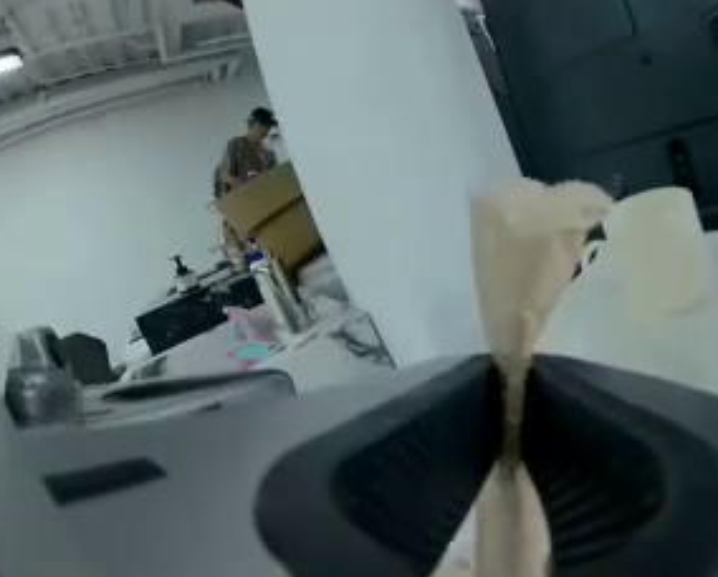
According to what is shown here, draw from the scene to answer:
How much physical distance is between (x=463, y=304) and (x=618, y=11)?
16.87 inches

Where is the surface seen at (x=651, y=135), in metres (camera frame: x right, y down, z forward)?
(0.357, -0.177, 0.353)

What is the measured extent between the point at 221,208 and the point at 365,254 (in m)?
1.325

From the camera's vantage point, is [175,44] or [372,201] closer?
[372,201]

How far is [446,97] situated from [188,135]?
3.491 metres

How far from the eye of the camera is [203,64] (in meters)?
3.036

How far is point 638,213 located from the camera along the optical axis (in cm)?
27.3

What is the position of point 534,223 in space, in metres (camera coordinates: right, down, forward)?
(0.046, -0.016, 0.095)

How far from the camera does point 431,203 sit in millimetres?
455

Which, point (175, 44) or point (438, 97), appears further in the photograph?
point (175, 44)

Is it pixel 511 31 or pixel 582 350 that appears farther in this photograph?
pixel 511 31

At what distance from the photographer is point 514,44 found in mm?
460

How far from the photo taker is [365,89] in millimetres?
412

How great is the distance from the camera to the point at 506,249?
100mm

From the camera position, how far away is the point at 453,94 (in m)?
0.453

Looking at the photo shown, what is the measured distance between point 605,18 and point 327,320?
0.616 m

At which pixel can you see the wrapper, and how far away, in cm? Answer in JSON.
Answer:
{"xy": [517, 272], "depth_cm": 9.9}

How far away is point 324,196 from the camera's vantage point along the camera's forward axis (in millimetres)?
555
